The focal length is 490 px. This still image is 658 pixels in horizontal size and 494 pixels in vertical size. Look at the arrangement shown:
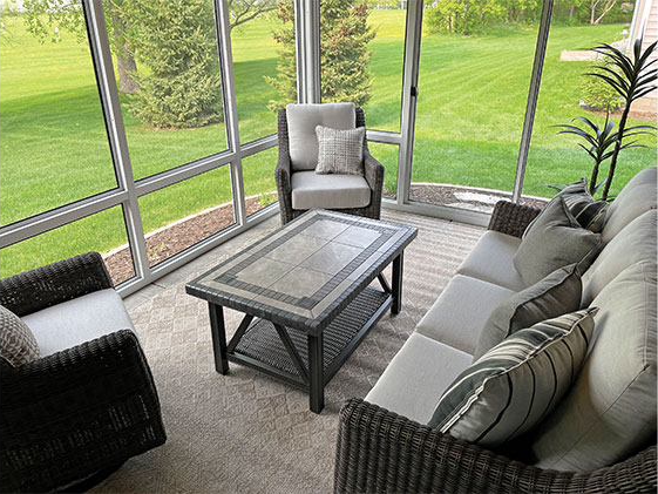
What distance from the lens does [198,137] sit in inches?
142

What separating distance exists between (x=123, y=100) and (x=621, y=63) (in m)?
2.82

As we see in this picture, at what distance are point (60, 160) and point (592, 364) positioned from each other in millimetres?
2968

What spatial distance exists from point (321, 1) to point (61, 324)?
3265mm

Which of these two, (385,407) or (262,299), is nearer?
(385,407)

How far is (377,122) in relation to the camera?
413 centimetres

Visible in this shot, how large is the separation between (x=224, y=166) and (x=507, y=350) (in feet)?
9.38

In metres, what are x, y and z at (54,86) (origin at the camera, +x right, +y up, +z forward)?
(-1.60, 0.94, 2.84)

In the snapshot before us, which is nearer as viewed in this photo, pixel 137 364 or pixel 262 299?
pixel 137 364

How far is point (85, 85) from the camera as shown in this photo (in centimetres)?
271

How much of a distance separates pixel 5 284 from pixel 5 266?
0.90m

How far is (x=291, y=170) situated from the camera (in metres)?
3.67

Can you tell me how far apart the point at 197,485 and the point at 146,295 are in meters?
1.51

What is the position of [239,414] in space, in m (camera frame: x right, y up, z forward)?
(-0.37, -0.70, 2.03)

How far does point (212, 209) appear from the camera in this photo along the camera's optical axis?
3776mm

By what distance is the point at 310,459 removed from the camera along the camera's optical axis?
71.6 inches

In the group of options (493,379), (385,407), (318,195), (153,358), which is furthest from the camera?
(318,195)

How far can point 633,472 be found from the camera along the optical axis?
0.90 meters

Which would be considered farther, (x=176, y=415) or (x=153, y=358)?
(x=153, y=358)

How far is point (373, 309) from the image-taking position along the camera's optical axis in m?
2.60

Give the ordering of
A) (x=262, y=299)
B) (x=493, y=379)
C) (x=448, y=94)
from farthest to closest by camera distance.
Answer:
(x=448, y=94) → (x=262, y=299) → (x=493, y=379)

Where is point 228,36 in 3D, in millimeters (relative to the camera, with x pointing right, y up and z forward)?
(-697, 1451, 3366)

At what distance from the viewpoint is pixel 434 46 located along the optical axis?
372cm
